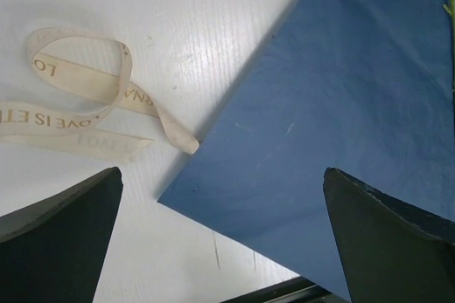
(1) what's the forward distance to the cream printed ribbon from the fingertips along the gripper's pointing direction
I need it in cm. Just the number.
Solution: 7.8
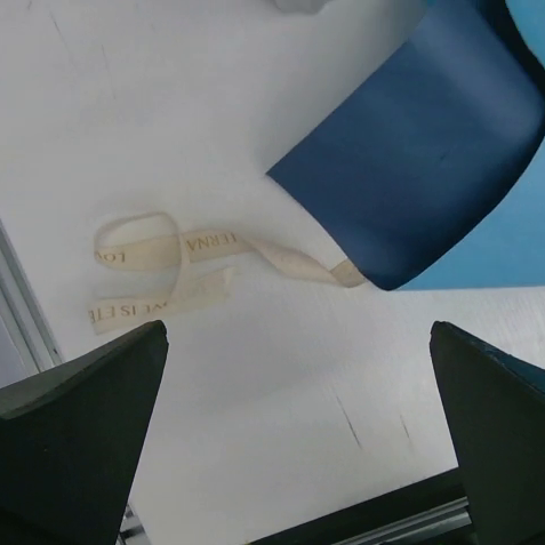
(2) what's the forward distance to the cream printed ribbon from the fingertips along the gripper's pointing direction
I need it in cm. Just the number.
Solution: 18.1
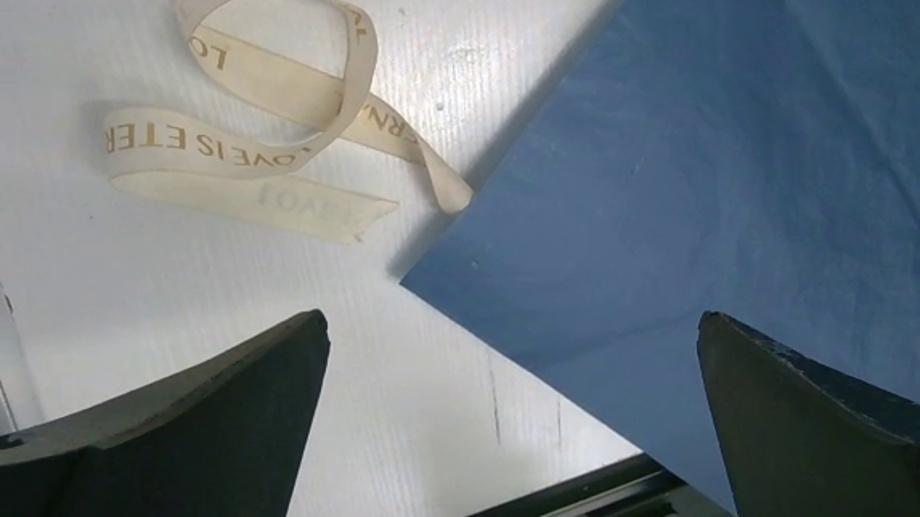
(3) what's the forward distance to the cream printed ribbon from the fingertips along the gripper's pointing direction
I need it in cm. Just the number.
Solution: 9.1
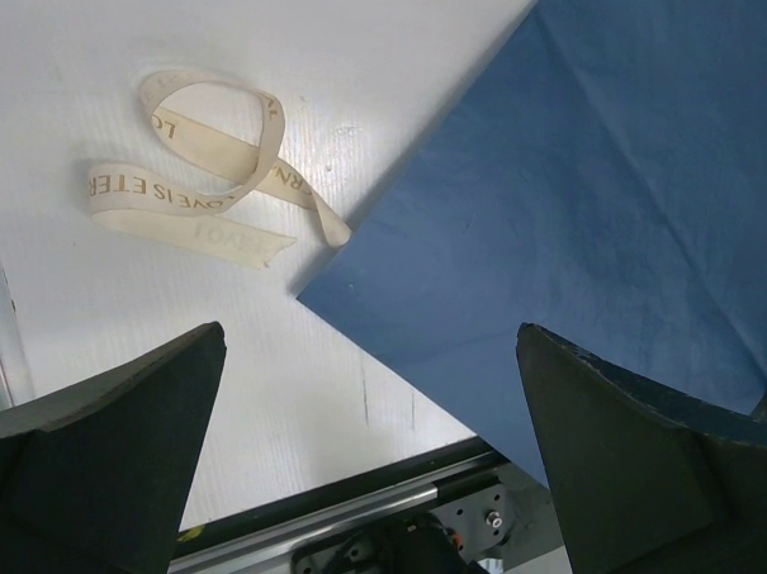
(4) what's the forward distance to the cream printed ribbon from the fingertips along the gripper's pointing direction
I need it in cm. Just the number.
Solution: 10.5
